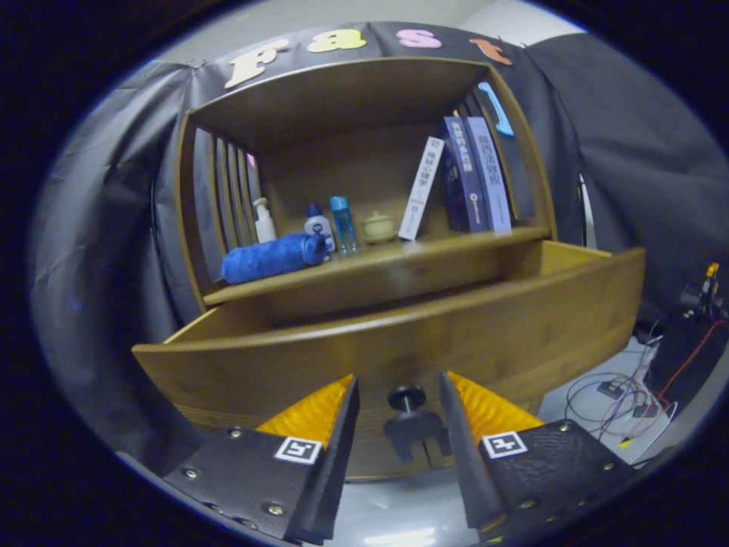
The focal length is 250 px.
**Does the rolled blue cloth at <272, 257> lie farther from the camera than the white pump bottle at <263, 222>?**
no

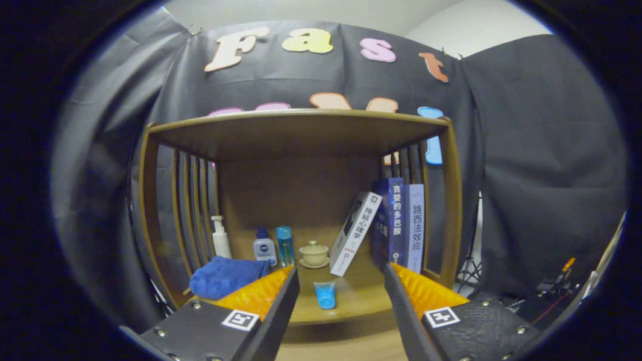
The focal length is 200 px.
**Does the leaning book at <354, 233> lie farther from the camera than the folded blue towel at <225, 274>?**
yes

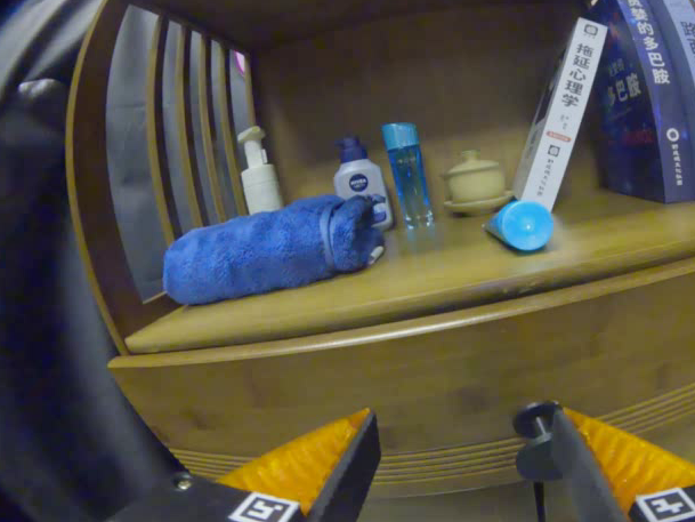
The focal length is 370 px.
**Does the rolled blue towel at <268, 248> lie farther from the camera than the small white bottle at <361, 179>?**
no

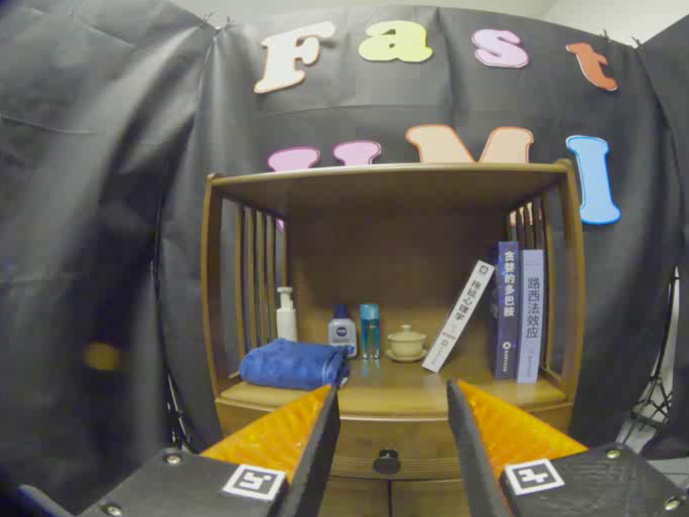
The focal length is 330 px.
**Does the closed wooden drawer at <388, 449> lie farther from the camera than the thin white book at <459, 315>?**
no

